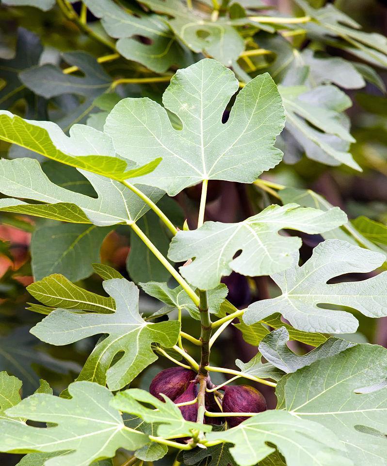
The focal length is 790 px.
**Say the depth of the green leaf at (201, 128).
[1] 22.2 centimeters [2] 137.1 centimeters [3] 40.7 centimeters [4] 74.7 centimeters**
4

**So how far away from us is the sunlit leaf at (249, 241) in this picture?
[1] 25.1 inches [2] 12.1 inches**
1

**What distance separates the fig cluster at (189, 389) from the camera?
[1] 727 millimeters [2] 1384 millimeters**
1

